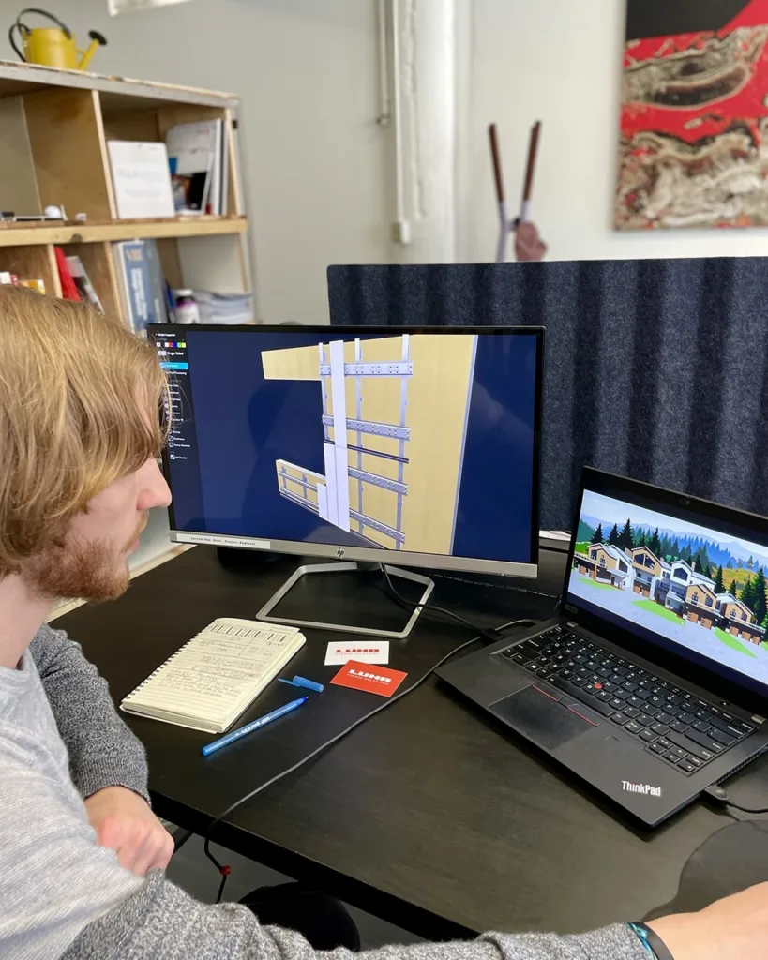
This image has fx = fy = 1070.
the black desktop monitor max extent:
0.5 meters
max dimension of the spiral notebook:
0.2 meters
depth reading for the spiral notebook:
1.3 meters
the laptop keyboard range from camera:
1.2 meters
